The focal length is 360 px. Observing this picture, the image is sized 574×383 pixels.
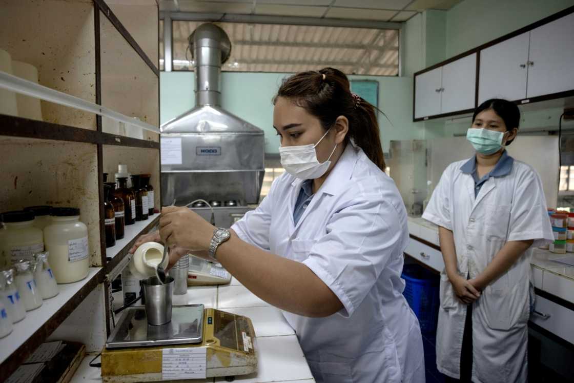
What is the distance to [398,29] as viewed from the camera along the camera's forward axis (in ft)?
12.6

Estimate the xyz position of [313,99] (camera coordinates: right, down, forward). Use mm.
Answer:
(84, -285, 1114)

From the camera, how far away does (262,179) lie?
3.45m

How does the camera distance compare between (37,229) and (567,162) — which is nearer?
(37,229)

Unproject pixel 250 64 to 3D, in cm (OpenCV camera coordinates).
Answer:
(-38, -134, 378)

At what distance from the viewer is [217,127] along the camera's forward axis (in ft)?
10.3

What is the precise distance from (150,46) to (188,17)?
2.03 metres

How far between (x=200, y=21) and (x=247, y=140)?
1.37 meters

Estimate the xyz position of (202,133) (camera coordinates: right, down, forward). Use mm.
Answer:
(-742, -511, 3135)

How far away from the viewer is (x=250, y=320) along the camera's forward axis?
118 centimetres

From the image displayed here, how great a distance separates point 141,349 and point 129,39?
3.32 feet

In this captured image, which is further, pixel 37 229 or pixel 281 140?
pixel 281 140

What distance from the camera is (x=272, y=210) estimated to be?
4.73ft

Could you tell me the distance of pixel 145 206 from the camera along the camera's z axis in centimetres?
167

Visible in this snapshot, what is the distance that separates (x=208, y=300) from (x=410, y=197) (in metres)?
2.46

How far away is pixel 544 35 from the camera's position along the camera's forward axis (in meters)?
2.14

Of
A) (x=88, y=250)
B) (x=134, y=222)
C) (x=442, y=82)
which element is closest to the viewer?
(x=88, y=250)

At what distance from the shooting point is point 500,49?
8.16 ft

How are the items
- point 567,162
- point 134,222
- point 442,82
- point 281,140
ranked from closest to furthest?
point 281,140 → point 134,222 → point 567,162 → point 442,82

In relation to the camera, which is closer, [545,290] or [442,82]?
[545,290]

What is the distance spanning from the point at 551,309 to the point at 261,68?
3181 mm

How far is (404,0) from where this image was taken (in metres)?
3.24

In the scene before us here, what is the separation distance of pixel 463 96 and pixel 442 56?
3.05 feet
